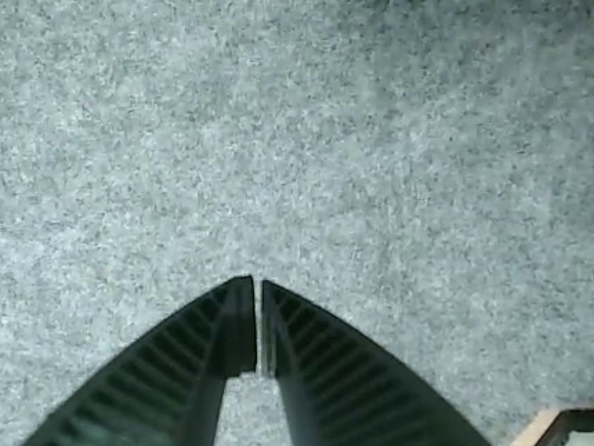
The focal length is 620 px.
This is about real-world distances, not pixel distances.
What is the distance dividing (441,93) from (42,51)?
134 mm

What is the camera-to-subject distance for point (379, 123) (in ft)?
0.669

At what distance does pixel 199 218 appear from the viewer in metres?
0.222

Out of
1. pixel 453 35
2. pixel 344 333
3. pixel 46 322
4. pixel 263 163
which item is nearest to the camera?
pixel 344 333

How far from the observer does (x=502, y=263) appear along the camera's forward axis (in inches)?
8.43

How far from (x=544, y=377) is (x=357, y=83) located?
123 mm

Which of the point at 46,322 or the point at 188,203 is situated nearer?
the point at 188,203

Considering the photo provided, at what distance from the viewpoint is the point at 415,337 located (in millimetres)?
227

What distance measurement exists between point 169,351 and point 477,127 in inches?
5.22

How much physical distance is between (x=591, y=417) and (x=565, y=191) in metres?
0.087

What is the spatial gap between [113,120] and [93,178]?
2.3 cm

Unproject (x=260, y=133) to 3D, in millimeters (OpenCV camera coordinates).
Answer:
(-12, -30, 209)

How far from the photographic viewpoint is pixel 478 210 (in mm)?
210

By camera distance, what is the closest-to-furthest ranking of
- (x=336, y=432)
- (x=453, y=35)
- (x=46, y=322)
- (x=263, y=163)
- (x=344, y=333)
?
1. (x=336, y=432)
2. (x=344, y=333)
3. (x=453, y=35)
4. (x=263, y=163)
5. (x=46, y=322)

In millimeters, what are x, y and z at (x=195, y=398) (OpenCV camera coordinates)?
(-16, 27, 98)

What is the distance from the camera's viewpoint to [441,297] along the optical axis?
22.1cm

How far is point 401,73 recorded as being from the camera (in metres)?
0.198

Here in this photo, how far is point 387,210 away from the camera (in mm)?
213

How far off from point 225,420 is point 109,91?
0.436 ft

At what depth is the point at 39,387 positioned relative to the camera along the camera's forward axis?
25.4 centimetres

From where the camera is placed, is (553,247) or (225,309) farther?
(553,247)

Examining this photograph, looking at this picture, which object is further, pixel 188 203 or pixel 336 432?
pixel 188 203

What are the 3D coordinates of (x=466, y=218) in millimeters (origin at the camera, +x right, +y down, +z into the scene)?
(57, -1, 211)
